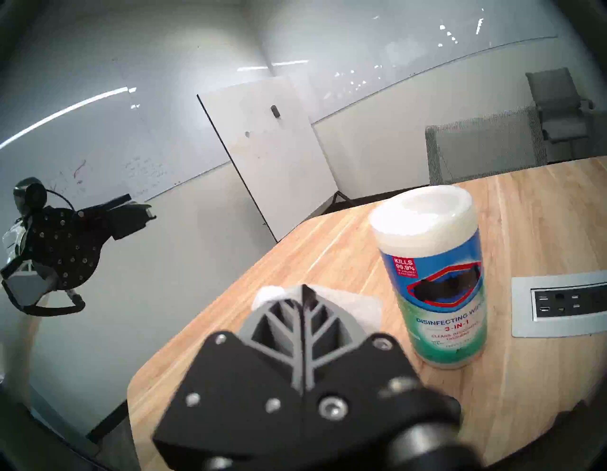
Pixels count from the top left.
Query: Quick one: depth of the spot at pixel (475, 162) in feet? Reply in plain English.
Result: The camera is 2.6 ft from the spot at pixel (475, 162).
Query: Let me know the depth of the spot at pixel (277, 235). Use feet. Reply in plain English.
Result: Depth: 7.1 ft.
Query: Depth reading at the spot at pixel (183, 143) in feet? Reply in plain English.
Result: The camera is 6.2 ft from the spot at pixel (183, 143).
